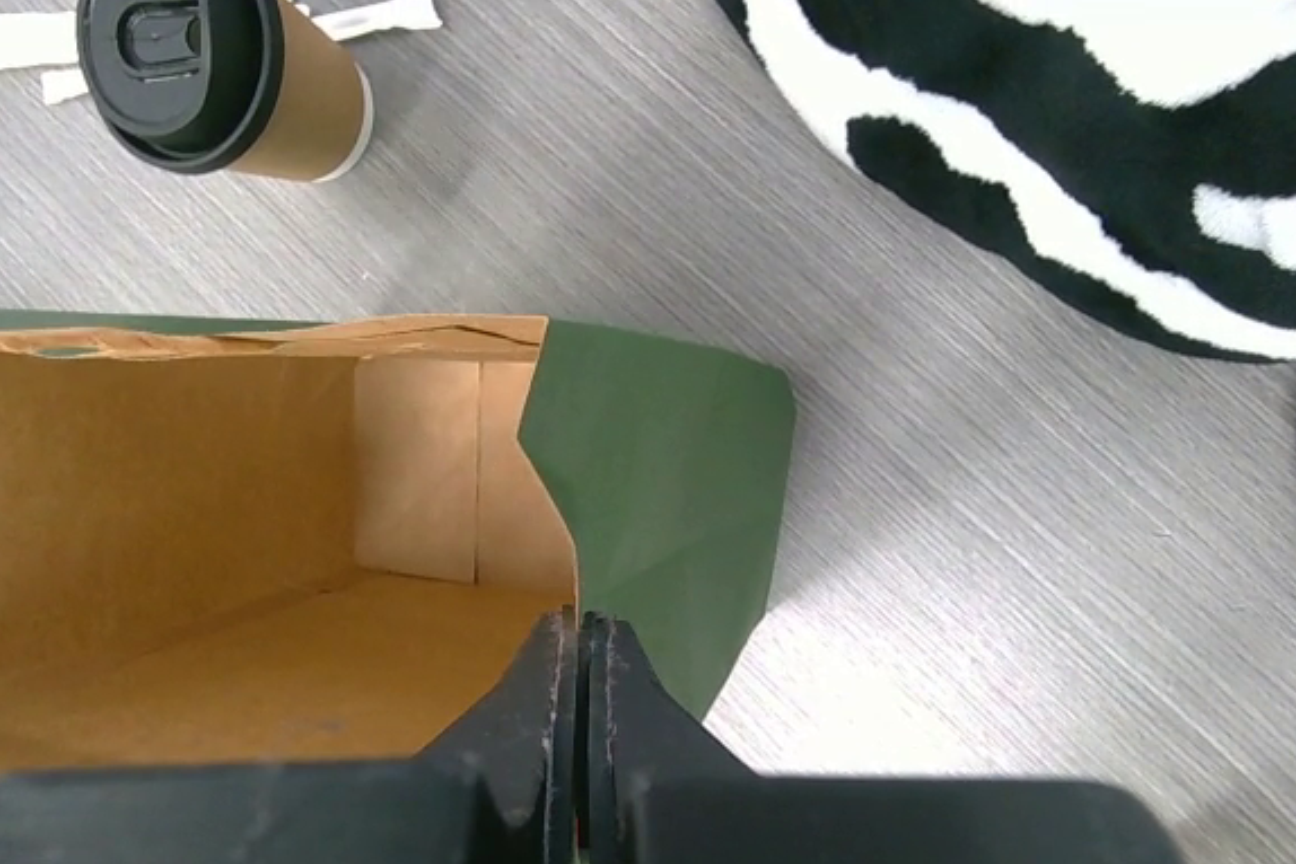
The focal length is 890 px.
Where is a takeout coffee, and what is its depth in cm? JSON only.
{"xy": [208, 80], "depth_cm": 31.7}
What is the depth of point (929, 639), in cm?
37.5
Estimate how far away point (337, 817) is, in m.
0.033
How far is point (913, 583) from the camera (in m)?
0.373
